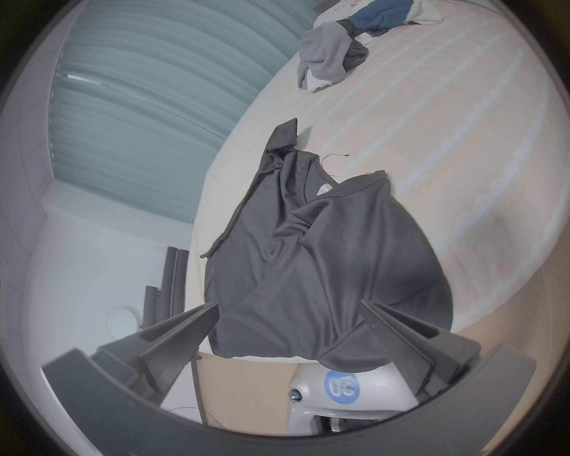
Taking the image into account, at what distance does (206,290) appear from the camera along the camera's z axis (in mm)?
467

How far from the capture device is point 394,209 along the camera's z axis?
0.142 m

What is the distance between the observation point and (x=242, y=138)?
73.4cm

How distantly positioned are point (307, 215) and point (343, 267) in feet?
0.296

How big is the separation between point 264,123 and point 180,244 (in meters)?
2.363

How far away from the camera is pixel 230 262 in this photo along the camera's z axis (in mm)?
400

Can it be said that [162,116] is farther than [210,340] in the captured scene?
Yes

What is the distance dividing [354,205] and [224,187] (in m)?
0.620

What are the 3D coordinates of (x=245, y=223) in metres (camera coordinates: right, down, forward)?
(-0.101, -0.013, 0.392)

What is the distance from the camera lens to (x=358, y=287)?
14.7 centimetres

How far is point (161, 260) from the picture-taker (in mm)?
2019

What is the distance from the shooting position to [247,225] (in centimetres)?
38.0

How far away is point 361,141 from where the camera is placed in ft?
0.649

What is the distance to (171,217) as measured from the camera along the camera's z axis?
215.3 centimetres

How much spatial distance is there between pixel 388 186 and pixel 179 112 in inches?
70.04

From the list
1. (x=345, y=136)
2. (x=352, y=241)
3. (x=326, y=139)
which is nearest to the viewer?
(x=352, y=241)

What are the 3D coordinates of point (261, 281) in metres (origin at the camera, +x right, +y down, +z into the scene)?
(-0.042, 0.099, 0.274)

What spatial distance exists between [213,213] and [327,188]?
613 millimetres

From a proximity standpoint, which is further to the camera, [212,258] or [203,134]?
[203,134]

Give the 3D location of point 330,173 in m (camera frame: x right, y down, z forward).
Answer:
(0.074, -0.087, 0.229)

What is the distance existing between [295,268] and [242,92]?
1596 mm

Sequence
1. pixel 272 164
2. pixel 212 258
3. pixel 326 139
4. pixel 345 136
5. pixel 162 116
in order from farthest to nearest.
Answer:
pixel 162 116 → pixel 212 258 → pixel 272 164 → pixel 326 139 → pixel 345 136

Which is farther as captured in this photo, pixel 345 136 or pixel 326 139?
pixel 326 139
